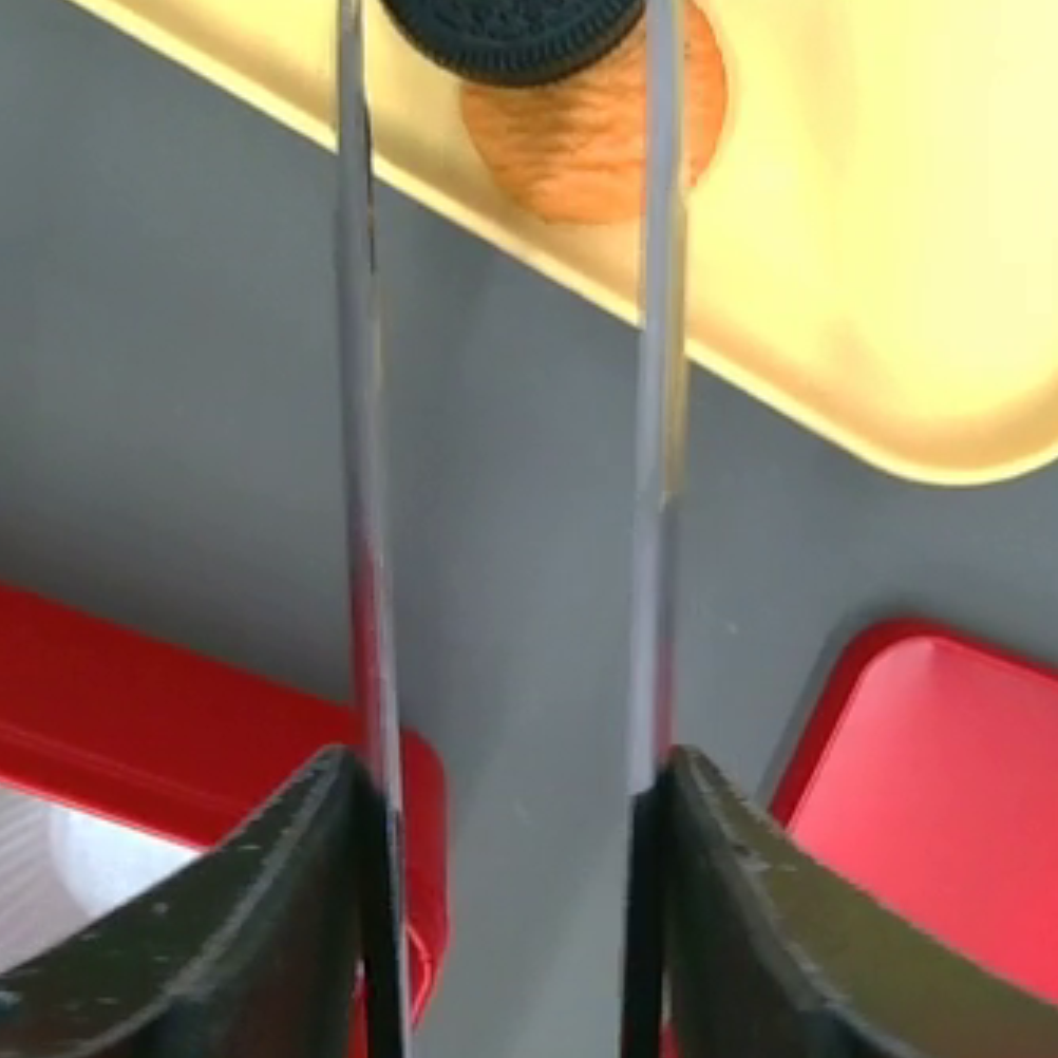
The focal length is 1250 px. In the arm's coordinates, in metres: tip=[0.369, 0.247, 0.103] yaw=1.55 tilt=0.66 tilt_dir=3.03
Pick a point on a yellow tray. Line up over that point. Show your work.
Yellow tray: at (1021, 93)
Going straight down, the gripper lands at: (485, 615)
Gap right in the picture: about 0.091 m
Gap up in the picture: about 0.093 m
Picture right, in the arm's axes = (cos(yaw), sin(yaw)) = (cos(1.55), sin(1.55)) = (0.021, 1.000)
Picture up, in the arm's axes = (-sin(yaw), cos(yaw)) = (-1.000, 0.021)
Move = gap right * picture right + gap up * picture up = 0.091 * (0.021, 1.000) + 0.093 * (-1.000, 0.021) = (-0.091, 0.093) m
Goal = tip + move = (0.369, 0.247) + (-0.091, 0.093) = (0.278, 0.340) m
Length of the move = sqrt((-0.091)^2 + 0.093^2) = 0.130 m
Lined up to begin with (within 0.02 m)? 0.130 >= 0.02, so no
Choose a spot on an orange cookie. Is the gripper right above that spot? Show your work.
Orange cookie: at (562, 147)
Going straight down, the gripper lands at: (485, 615)
Gap right in the picture: about 0.012 m
Gap up in the picture: about 0.081 m
Picture right, in the arm's axes = (cos(yaw), sin(yaw)) = (cos(1.55), sin(1.55)) = (0.021, 1.000)
Picture up, in the arm's axes = (-sin(yaw), cos(yaw)) = (-1.000, 0.021)
Move = gap right * picture right + gap up * picture up = 0.012 * (0.021, 1.000) + 0.081 * (-1.000, 0.021) = (-0.081, 0.014) m
Goal = tip + move = (0.369, 0.247) + (-0.081, 0.014) = (0.288, 0.261) m
Length of the move = sqrt((-0.081)^2 + 0.014^2) = 0.082 m
Lined up (within 0.02 m)? 0.082 >= 0.02, so no
